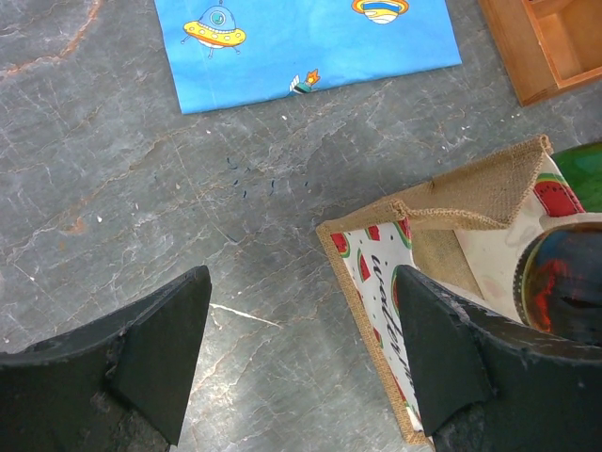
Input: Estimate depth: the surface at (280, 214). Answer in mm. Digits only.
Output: 344
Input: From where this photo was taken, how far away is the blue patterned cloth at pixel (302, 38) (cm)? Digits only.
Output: 35.0
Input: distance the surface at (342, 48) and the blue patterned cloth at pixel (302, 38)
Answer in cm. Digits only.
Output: 4.0
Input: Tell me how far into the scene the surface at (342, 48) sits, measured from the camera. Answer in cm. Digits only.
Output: 35.4
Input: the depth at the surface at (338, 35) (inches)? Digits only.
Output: 14.0
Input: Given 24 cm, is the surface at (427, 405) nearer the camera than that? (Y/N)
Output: Y
